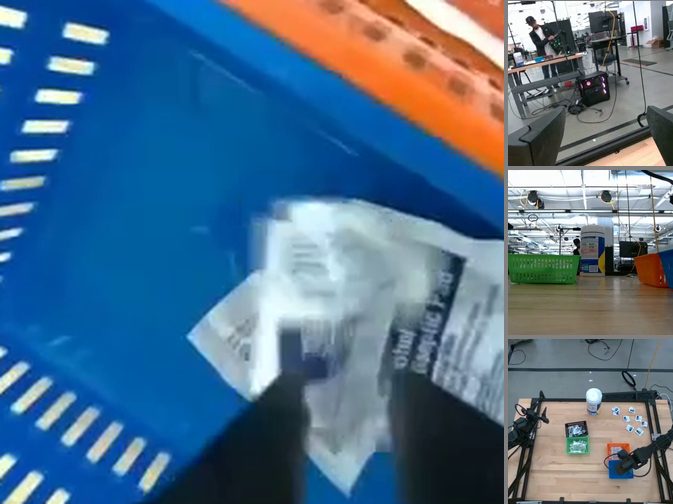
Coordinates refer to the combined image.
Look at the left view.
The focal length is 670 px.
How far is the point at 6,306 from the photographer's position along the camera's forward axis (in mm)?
170

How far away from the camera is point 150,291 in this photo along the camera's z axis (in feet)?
0.532

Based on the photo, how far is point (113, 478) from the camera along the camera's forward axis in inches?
6.10

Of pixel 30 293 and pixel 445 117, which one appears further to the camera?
pixel 30 293

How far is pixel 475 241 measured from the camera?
13.9 cm

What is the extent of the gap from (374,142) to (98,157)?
0.281 feet

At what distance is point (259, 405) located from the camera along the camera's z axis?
89mm

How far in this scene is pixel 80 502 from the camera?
14.6 centimetres

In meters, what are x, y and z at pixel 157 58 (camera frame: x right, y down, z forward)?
(-0.020, -0.041, 0.147)

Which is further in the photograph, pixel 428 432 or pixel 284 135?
pixel 284 135

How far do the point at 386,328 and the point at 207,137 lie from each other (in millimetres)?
57

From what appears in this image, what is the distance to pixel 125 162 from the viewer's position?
15.5 centimetres

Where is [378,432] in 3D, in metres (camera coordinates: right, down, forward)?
(0.030, 0.042, 0.154)

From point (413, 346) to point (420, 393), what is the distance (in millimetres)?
53

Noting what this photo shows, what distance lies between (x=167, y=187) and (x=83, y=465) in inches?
2.62

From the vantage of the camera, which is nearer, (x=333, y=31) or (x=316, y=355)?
(x=333, y=31)

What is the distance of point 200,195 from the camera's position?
6.01 inches
